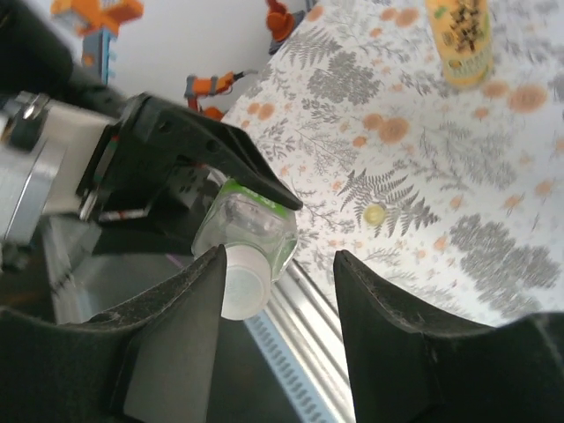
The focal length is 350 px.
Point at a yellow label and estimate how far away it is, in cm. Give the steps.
Position in the image: (459, 21)
Opposite edges: (436, 44), (490, 39)
Apparent size = √((490 - 436)² + (44 - 39)²) = 54 px
True size ≈ 6.3 cm
Depth = focal length · true size / apparent size = 350 · 6.3 / 54 = 40.8 cm
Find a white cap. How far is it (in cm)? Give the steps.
Position in the image: (249, 272)
Opposite edges: (244, 318), (249, 247)
Apparent size = √((249 - 244)² + (318 - 247)²) = 71 px
True size ≈ 3.5 cm
Depth = focal length · true size / apparent size = 350 · 3.5 / 71 = 17.3 cm
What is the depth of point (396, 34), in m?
0.598
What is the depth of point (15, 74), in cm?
19.7
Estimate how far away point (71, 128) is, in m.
0.175
